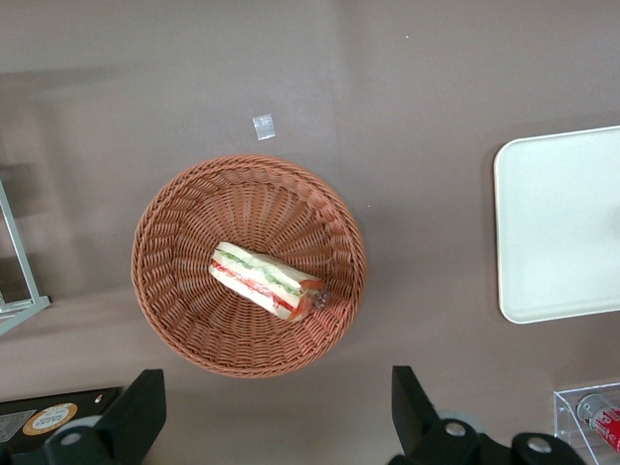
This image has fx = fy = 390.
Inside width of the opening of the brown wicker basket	27.4 centimetres
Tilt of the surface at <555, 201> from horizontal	1°
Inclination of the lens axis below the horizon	79°
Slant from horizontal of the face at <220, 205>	5°
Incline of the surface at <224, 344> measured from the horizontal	61°
